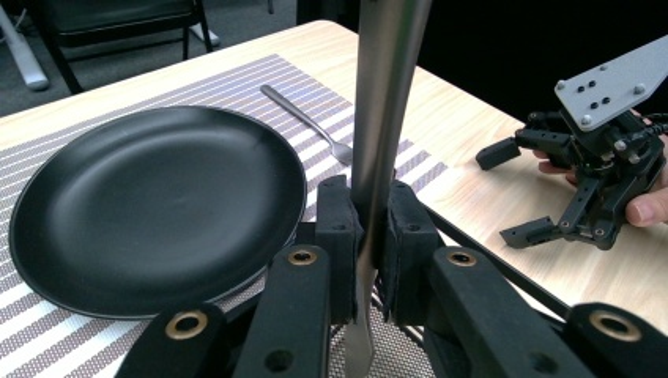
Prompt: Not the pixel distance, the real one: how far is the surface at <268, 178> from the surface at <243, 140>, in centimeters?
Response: 5 centimeters.

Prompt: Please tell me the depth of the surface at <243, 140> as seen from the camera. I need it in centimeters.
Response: 32 centimeters.

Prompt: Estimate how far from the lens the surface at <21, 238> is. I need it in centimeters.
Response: 23 centimeters.

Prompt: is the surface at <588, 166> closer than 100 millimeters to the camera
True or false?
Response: False.

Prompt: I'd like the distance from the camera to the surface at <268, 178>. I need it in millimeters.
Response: 302 millimeters.

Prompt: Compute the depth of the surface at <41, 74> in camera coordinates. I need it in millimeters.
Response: 1343 millimeters.

